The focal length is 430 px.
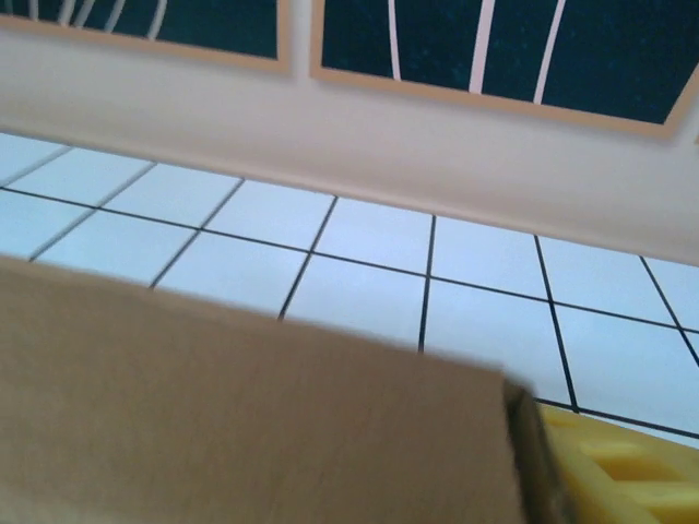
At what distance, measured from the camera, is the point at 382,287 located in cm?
33.9

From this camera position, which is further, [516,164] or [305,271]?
[516,164]

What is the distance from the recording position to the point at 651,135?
14.82 inches

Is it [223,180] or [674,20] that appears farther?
[223,180]

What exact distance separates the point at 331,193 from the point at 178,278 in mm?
205

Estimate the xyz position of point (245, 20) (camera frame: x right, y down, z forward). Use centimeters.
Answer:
(-9.5, -22.6, 39.2)

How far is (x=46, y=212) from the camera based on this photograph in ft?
1.22

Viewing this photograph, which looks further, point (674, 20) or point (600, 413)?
point (674, 20)

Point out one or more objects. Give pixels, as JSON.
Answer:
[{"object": "cardboard panel", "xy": [252, 415]}]

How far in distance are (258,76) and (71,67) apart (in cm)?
21.4

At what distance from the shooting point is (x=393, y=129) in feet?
1.38

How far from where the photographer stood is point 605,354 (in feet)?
1.00

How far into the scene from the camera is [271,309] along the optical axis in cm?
30.8

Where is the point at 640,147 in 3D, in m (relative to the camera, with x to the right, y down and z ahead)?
(0.262, -0.107, 0.383)

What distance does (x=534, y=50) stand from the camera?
1.175ft

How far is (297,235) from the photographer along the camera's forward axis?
0.38 metres

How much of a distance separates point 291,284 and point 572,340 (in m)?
0.21

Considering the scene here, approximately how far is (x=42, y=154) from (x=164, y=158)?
0.12m
